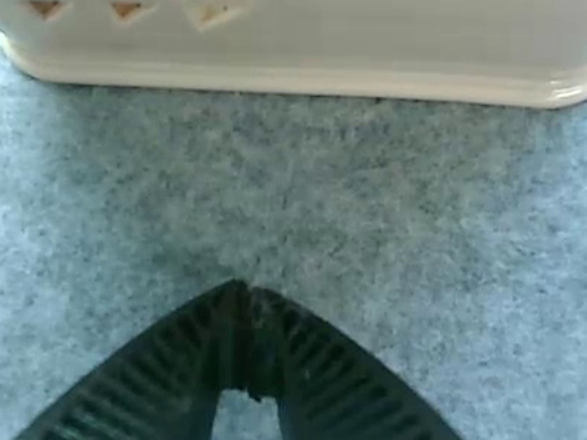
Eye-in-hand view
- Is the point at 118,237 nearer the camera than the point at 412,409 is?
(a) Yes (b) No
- b
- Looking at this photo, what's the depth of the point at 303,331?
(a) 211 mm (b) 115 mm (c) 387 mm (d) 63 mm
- b
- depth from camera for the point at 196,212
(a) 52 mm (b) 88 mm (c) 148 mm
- c
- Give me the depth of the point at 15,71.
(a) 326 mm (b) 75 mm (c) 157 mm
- c
